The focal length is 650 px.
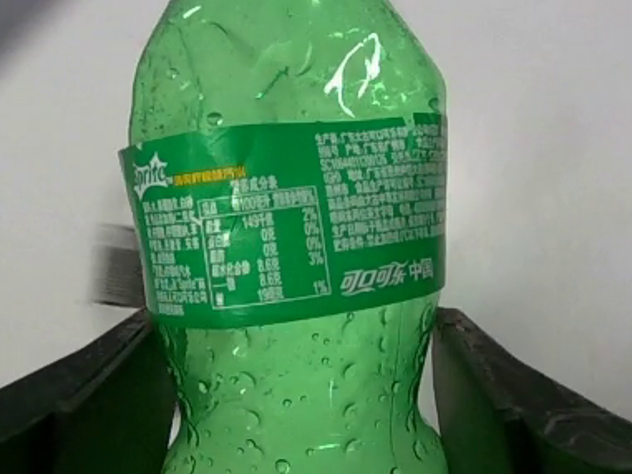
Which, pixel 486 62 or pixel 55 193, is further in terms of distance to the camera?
pixel 55 193

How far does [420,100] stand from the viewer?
110mm

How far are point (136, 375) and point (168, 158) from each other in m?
0.039

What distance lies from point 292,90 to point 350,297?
0.112 feet

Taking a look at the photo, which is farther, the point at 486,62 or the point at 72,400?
the point at 486,62

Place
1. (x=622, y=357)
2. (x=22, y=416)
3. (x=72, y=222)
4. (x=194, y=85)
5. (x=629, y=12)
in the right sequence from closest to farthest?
(x=22, y=416)
(x=194, y=85)
(x=622, y=357)
(x=629, y=12)
(x=72, y=222)

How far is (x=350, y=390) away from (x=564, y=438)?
0.042 meters

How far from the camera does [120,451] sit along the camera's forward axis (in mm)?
106

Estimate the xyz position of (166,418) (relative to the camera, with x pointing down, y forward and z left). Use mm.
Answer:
(37, 133, 30)

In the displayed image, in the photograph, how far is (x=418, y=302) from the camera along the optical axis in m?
0.113

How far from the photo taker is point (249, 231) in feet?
0.327

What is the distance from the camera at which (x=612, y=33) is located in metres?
0.353

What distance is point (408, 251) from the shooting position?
0.357 ft

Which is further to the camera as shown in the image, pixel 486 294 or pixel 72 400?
pixel 486 294

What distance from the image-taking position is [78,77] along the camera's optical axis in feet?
1.407

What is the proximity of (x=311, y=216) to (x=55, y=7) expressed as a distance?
0.413 m

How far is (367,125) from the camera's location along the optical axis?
104mm

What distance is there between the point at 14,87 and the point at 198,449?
398 mm

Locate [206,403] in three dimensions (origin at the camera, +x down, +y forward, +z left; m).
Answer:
(0.029, 0.112, 0.019)

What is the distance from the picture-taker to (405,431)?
0.382ft

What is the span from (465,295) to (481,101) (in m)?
0.110

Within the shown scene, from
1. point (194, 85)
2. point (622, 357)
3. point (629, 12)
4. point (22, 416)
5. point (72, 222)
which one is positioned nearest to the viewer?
point (22, 416)

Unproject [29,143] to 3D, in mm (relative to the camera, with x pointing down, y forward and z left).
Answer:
(-61, 430, 188)
